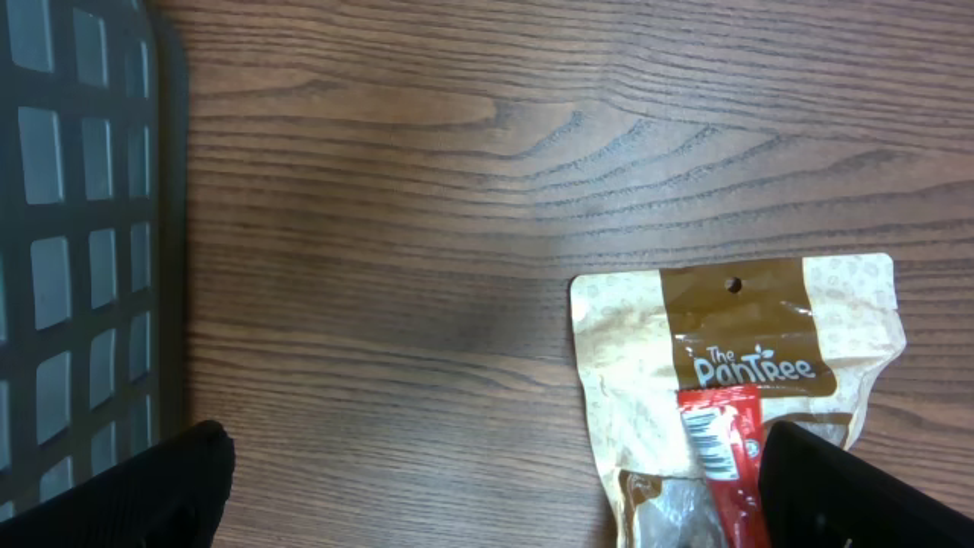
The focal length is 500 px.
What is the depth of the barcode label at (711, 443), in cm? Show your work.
Physical size ≈ 3.6 cm
Endpoints: (700, 409), (724, 480)
Size in the image = √((724 - 700)² + (480 - 409)²) = 75 px
Depth = focal length · physical size / size in the image = 500 · 3.6 / 75 = 24.0 cm
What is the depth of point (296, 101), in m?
0.230
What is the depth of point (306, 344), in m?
0.251
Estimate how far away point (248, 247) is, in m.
0.242
